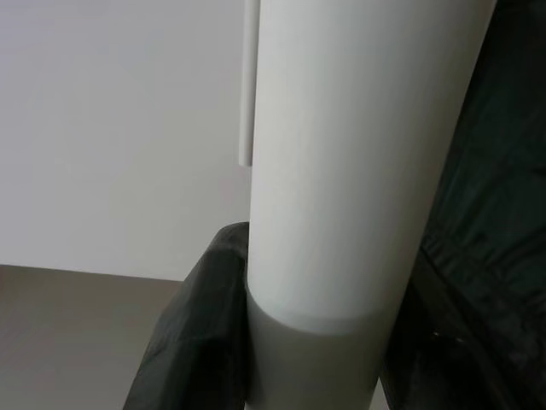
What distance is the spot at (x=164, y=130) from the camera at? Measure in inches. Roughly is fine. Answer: 19 in
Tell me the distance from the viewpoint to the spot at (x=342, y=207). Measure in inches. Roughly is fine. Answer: 2 in
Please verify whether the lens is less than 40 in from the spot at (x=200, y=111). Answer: Yes
